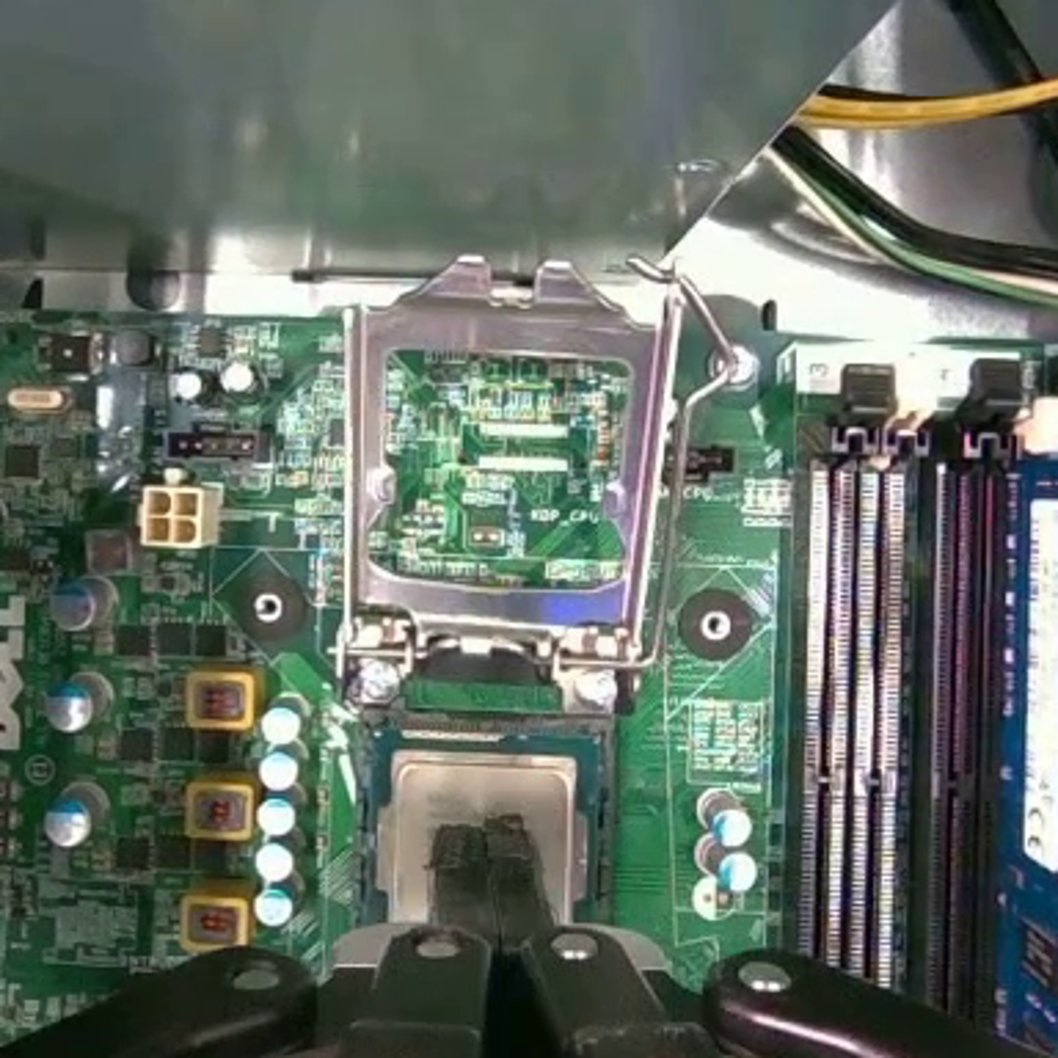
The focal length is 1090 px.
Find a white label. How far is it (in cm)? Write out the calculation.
Location: (1042, 759)
Edges: (1041, 863), (1048, 499)
Size in pixels = sqrt((1048 - 1041)**2 + (863 - 499)**2) = 364 px
True size ~ 5.3 cm
Depth = focal length * true size / size in pixels = 1090 * 5.3 / 364 = 15.9 cm
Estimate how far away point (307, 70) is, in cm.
9.4
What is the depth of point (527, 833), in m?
0.173
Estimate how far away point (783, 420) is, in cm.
18.3
